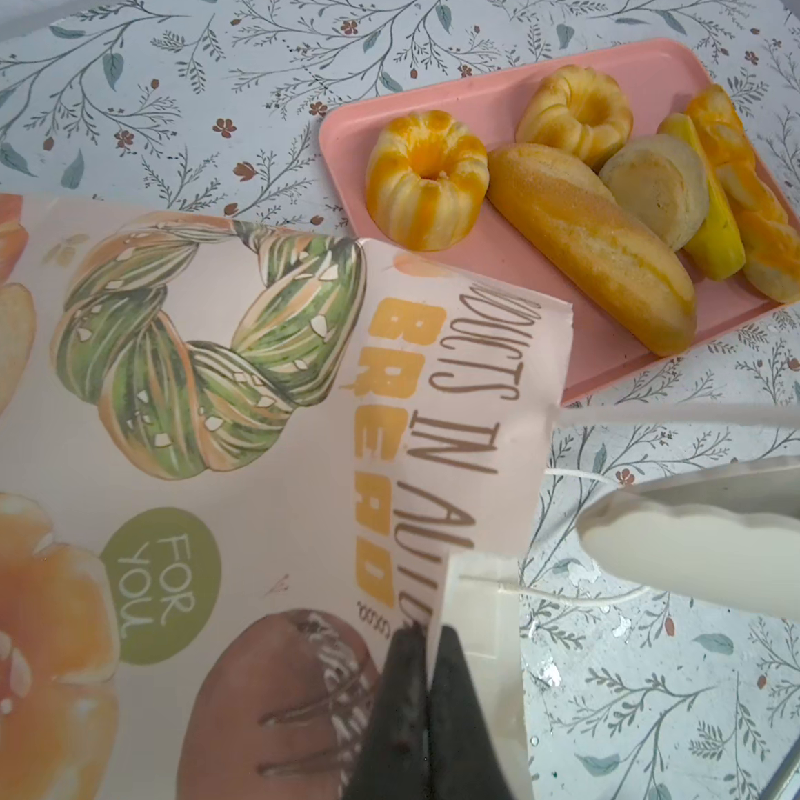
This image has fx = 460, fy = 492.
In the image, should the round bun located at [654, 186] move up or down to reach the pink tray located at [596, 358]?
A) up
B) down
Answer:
B) down
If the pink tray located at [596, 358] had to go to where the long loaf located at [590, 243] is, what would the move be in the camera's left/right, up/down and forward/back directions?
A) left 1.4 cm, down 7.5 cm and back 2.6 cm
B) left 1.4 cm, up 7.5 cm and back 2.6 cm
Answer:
B) left 1.4 cm, up 7.5 cm and back 2.6 cm
